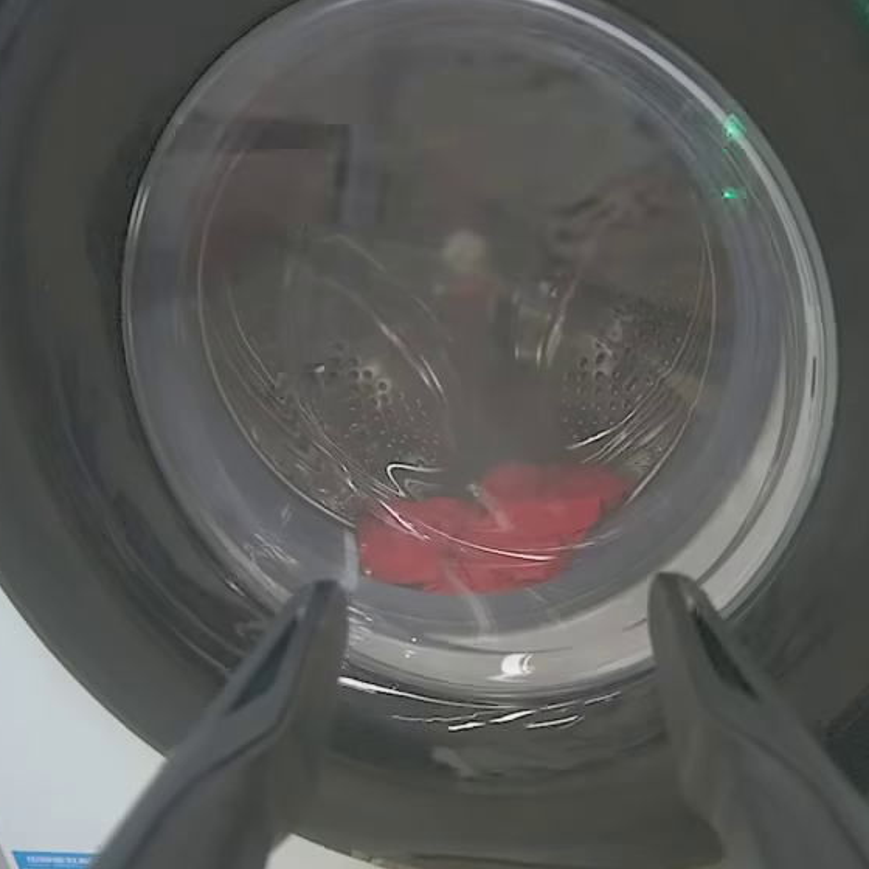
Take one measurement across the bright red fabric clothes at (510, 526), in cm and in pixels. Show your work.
Real span ≈ 15.9 cm
Edge pixels: (368, 574), (622, 489)
Apparent span = sqrt((622 - 368)^2 + (574 - 489)^2) = 268 px
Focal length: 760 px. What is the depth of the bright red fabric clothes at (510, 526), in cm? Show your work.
Depth = focal length * real span / apparent span = 760 * 15.9 / 268 = 45.1 cm
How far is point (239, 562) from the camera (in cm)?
41.4
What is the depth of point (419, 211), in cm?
36.4
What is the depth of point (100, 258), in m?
0.33
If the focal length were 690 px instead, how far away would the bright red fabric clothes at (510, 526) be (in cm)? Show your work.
Depth = focal length * real span / apparent span = 690 * 15.9 / 268 = 40.9 cm
